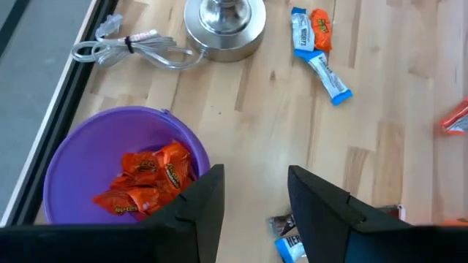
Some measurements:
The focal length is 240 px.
- side offset from the jaws to the purple cup at (127, 128) (inches; positive means left): 5.3
- TCP lateral offset to the orange-wrapped candy at (156, 176) (inches; use signs: + is left): 4.4
- Wrist-cam up/down from the tool axis toward the orange wrapper at (319, 15): up
- the orange wrapper at (319, 15) side relative to gripper (left/right): right
